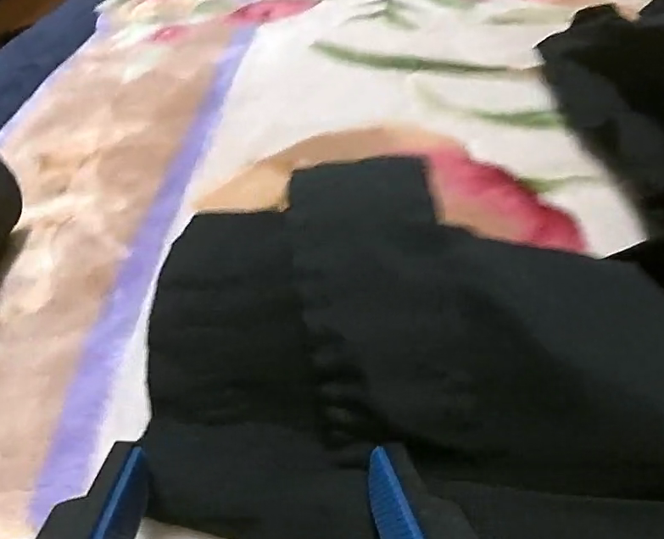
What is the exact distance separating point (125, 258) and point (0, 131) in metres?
0.18

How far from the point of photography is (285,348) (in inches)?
4.76

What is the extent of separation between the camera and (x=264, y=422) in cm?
12.2

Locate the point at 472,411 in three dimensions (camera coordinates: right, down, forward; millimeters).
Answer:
(32, 31, 111)

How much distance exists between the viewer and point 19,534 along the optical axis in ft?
0.36

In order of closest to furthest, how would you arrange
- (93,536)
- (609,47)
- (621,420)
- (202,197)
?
1. (93,536)
2. (621,420)
3. (202,197)
4. (609,47)

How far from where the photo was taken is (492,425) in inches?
4.33

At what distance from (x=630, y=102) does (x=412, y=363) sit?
0.20m

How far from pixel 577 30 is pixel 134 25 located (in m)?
0.35

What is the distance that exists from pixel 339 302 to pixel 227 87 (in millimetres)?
205

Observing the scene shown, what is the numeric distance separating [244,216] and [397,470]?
2.99 inches

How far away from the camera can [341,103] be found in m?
0.26

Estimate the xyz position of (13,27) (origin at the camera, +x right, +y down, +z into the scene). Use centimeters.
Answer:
(-57.9, -48.2, 77.8)

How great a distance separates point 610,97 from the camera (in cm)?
23.0

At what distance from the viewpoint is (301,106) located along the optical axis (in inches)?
10.05

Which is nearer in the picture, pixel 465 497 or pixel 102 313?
pixel 465 497

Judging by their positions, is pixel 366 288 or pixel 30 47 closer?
pixel 366 288

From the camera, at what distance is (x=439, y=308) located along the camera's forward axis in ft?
0.38

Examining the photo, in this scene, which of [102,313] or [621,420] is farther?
[102,313]

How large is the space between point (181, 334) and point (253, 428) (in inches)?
1.16

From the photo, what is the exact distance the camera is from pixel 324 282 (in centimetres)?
12.1

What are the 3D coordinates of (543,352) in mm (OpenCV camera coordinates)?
(47, 17, 108)

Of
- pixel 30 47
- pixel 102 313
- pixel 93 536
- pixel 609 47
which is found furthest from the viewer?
pixel 30 47
